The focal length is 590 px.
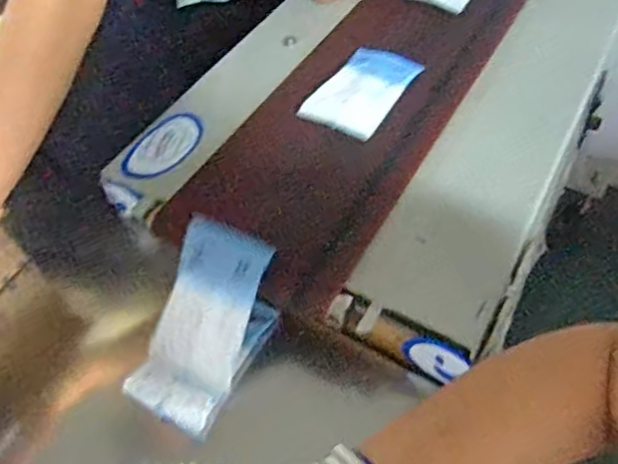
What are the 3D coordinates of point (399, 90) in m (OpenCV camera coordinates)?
(0.101, -0.158, 0.640)

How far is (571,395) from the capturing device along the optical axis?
1.134 feet

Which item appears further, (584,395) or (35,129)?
(35,129)

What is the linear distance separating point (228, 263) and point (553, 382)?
0.955 feet

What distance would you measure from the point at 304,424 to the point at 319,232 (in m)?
0.537

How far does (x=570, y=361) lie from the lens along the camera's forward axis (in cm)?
35.5

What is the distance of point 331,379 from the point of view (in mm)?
622

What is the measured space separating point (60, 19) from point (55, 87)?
0.056 meters

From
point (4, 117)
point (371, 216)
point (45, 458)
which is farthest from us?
point (45, 458)

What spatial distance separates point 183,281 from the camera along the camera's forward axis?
1.817 ft

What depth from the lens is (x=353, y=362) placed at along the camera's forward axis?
2.007 feet

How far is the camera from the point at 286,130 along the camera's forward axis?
2.058 ft

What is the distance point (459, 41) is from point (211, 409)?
49.6 centimetres

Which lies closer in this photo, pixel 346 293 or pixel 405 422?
pixel 405 422

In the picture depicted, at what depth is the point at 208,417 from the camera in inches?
21.64

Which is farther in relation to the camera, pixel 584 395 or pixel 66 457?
pixel 66 457

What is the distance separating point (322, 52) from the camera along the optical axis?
0.719m

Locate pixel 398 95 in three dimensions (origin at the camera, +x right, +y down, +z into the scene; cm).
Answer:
(10.0, -15.1, 63.7)

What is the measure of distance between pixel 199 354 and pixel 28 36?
29.7 centimetres

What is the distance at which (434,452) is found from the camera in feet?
1.177

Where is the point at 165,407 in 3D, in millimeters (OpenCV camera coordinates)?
(-122, 150, 552)

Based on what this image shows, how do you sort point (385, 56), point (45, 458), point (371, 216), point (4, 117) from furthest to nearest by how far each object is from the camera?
point (45, 458), point (385, 56), point (371, 216), point (4, 117)

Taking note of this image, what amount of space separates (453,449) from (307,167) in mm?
330
